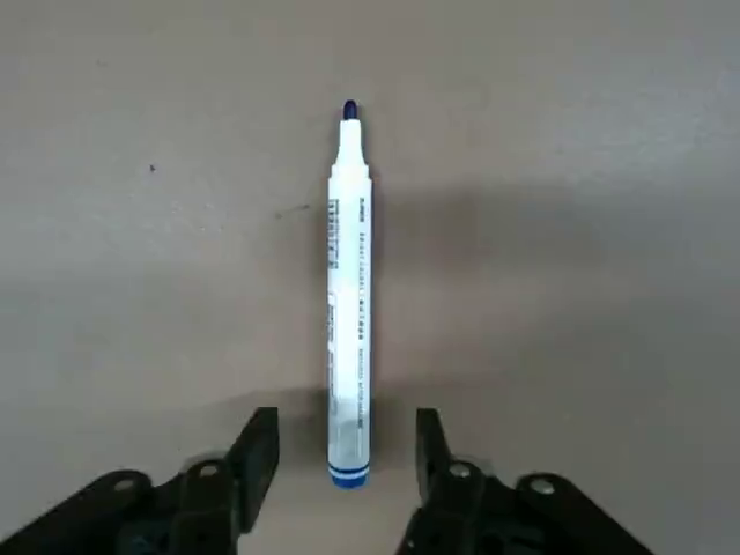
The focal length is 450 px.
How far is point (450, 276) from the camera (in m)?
0.166
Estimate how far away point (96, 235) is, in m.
0.163
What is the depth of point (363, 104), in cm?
15.8
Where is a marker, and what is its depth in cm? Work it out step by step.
Location: (350, 294)
Opposite edges: (350, 101), (350, 487)
Size in the image = 487 - 101 = 386 px
Actual size ≈ 13.8 cm
Distance = focal length · actual size / size in the image = 450 · 13.8 / 386 = 16.1 cm
